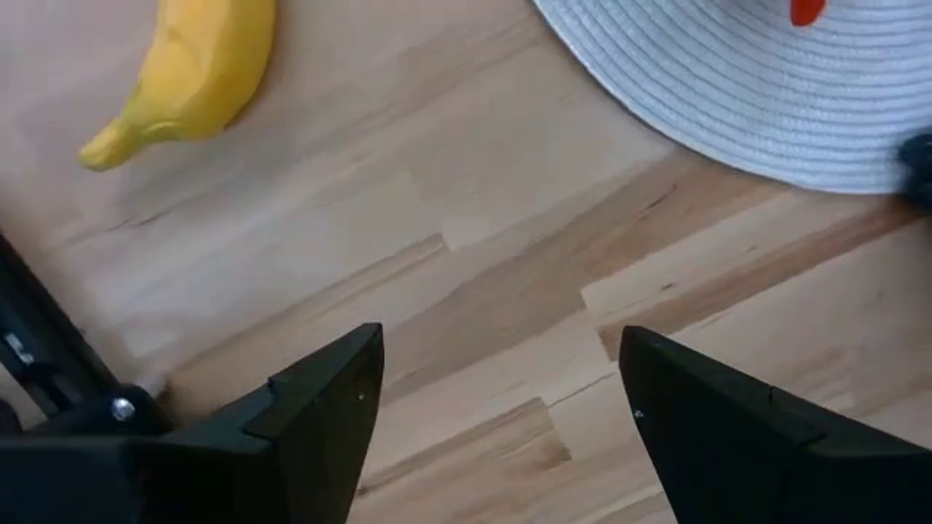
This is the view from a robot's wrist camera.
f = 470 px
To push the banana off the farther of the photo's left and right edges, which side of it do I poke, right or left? Left.
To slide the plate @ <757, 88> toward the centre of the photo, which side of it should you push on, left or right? Right.
